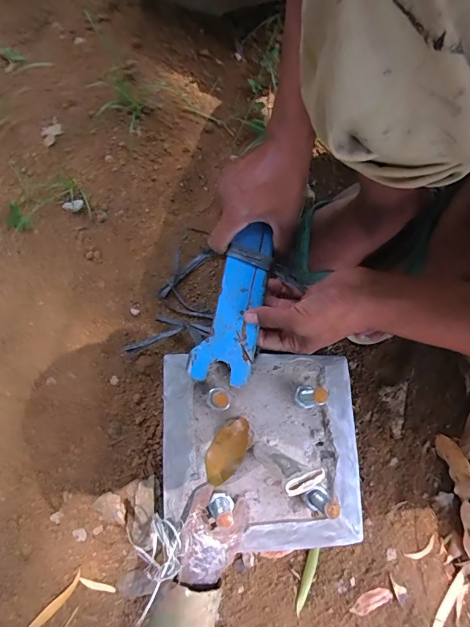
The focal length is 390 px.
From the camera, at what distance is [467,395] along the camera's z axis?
521 mm

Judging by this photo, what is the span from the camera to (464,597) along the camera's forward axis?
452 mm

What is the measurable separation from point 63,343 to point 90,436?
0.407ft

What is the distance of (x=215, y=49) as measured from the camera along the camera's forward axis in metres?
0.56

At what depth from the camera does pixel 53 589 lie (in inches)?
17.14

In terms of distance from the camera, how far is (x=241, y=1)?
527 millimetres

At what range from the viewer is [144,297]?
527 mm

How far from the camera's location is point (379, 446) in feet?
1.60

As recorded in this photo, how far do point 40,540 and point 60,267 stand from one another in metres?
0.34

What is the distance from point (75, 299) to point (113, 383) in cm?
12.5

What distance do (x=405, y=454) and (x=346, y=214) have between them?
0.31m

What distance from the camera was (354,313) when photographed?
361 mm

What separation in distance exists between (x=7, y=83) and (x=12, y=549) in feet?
2.12

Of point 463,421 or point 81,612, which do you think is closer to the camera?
point 81,612

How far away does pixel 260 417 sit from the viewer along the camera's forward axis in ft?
1.37

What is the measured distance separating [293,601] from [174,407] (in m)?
0.26

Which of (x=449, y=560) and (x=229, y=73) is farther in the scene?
(x=229, y=73)

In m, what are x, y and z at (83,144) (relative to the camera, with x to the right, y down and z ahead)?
(-0.220, -0.246, 0.564)

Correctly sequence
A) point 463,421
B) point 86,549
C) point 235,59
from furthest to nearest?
point 235,59
point 463,421
point 86,549

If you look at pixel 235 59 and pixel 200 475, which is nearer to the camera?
pixel 200 475

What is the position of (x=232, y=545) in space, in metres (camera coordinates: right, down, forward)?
(-0.003, 0.220, 0.369)

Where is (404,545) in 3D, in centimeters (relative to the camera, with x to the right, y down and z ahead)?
(20.1, 27.5, 46.0)

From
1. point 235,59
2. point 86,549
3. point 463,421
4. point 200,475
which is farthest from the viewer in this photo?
point 235,59
